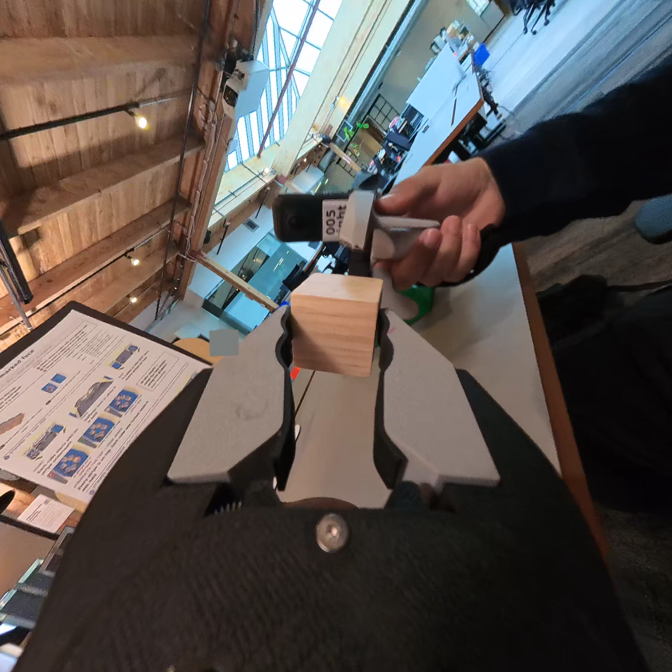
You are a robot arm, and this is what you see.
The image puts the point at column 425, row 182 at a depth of 0.223 m.
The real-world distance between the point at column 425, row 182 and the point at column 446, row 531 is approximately 0.238 m.
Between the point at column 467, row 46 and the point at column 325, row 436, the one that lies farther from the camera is the point at column 467, row 46.
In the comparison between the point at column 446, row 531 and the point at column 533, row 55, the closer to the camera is the point at column 446, row 531.
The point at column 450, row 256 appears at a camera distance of 0.223 m.
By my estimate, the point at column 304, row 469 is 0.509 m from the camera.
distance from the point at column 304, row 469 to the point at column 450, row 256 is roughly 0.443 m
